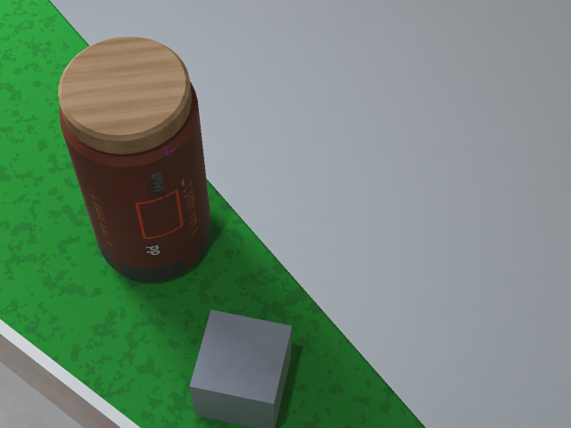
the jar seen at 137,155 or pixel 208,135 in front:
The jar seen at 137,155
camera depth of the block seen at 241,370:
20.7 inches
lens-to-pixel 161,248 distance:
22.2 inches
